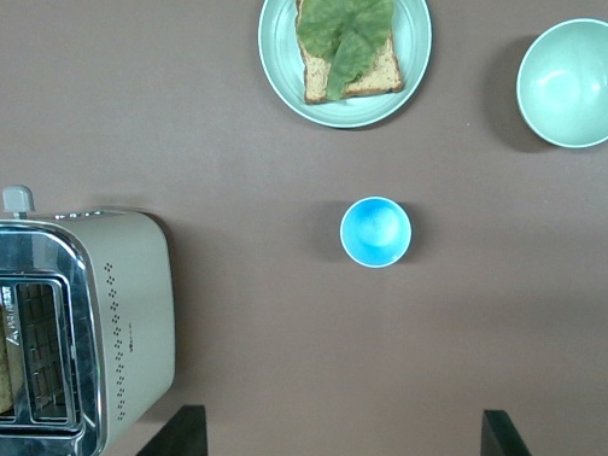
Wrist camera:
Query: Rotate the picture 270 degrees clockwise. Does the bright cup located at (375, 232) end up below or above the toaster located at (117, 326)?
Result: above
Query: For a viewer looking at a mirror reflection of this photo, which item sits on the left-hand side, the toaster located at (117, 326) or the bright cup located at (375, 232)?
Result: the bright cup
Query: Reading the picture as a north-up map, is the bright cup located at (375, 232) further south than the toaster located at (117, 326)?
Result: no
